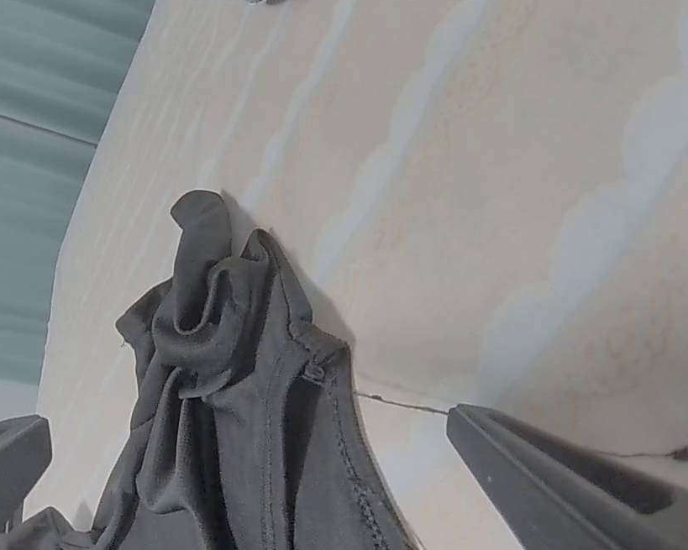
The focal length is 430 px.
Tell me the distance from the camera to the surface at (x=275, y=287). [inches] 6.9 inches.
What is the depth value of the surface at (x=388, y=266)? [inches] 5.6 inches.
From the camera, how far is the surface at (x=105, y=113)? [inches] 51.1 inches.
